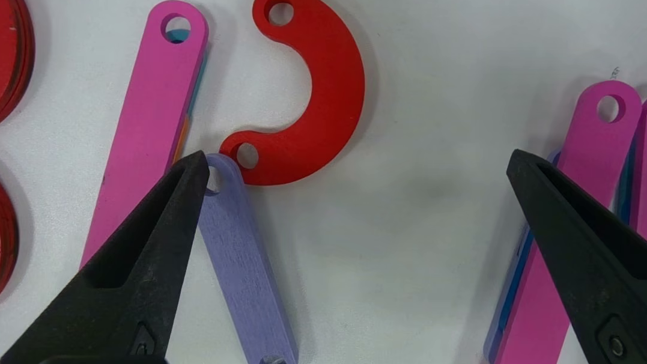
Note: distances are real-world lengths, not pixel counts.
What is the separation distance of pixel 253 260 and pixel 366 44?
0.086 metres

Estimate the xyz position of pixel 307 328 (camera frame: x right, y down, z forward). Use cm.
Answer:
(-0.6, 5.5, 14.6)

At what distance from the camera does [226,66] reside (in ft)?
0.453

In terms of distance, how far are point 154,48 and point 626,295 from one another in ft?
0.464

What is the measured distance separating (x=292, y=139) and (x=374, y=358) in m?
0.088

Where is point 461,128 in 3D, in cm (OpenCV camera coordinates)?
(5.0, -1.9, 13.8)

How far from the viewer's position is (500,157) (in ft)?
0.454

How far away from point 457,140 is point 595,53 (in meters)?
0.058

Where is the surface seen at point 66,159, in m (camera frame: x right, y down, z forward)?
(-0.094, -0.008, 0.142)

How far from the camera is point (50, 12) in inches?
5.42

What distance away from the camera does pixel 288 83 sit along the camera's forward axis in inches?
5.43

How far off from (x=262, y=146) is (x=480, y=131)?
0.078 m

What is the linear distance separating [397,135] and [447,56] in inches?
1.29

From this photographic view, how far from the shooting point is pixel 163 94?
0.129 meters

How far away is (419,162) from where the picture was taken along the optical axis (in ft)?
0.458

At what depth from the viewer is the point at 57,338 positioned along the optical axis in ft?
0.211

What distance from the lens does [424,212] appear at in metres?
0.141

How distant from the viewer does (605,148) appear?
0.126m
